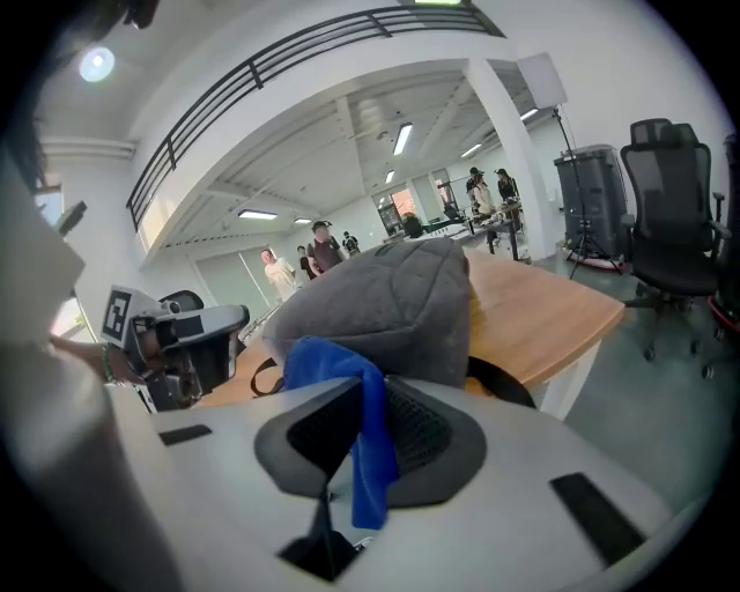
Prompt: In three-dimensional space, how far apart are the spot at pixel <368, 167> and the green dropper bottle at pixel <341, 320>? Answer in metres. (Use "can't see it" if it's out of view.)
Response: can't see it

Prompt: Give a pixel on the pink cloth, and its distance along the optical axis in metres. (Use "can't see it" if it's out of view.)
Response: can't see it

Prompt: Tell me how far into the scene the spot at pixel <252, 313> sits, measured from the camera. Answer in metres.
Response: About 4.29 m.

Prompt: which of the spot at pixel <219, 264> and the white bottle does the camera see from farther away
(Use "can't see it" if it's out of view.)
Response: can't see it

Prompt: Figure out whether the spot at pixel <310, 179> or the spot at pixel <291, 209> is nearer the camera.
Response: The spot at pixel <310, 179>.

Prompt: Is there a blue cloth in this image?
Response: Yep.

